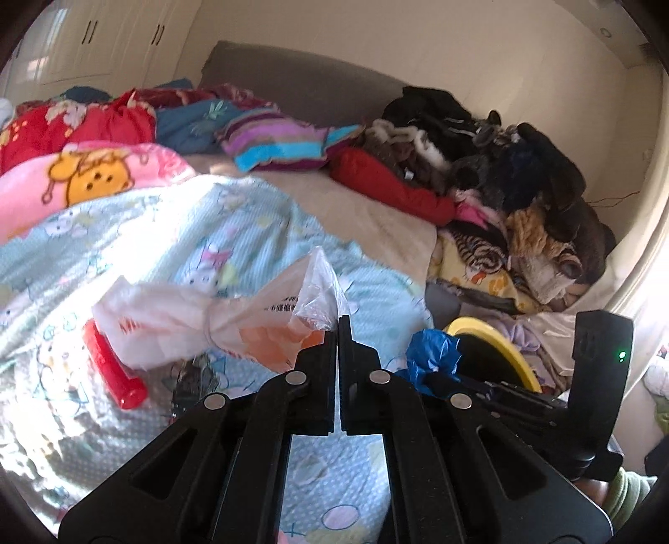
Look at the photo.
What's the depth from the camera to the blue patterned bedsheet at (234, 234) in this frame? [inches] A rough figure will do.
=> About 15 inches.
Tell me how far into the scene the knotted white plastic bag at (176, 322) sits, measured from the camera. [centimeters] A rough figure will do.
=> About 14 centimeters.
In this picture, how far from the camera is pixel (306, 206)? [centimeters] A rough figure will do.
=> About 62 centimeters.
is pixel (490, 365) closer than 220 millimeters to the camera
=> No.
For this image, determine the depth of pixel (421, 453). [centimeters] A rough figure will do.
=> About 5 centimeters.
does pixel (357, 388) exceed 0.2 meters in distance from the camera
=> No.
